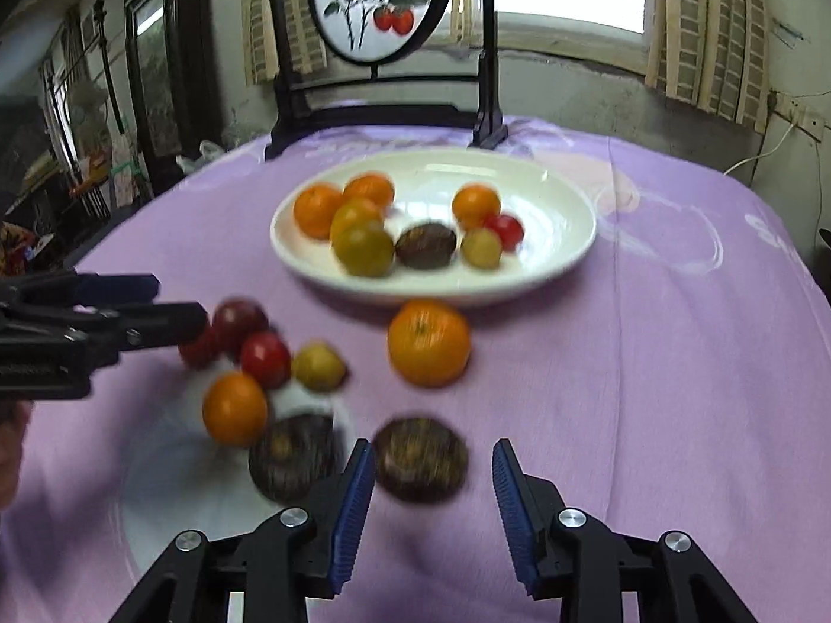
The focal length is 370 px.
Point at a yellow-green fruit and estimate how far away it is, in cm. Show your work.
Location: (319, 368)
Opposite edges: (300, 349), (337, 387)
Size in pixels = sqrt((337 - 300)^2 + (387 - 349)^2) = 53 px
Real size ≈ 2.8 cm
Depth = focal length * real size / size in pixels = 370 * 2.8 / 53 = 19.5 cm
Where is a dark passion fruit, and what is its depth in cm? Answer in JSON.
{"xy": [421, 457], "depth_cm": 14.2}
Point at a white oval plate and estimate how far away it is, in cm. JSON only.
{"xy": [559, 219], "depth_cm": 27.8}
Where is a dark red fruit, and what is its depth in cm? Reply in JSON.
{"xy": [266, 358], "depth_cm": 18.1}
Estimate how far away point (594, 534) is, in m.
0.068
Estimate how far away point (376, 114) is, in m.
0.454
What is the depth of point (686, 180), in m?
0.359
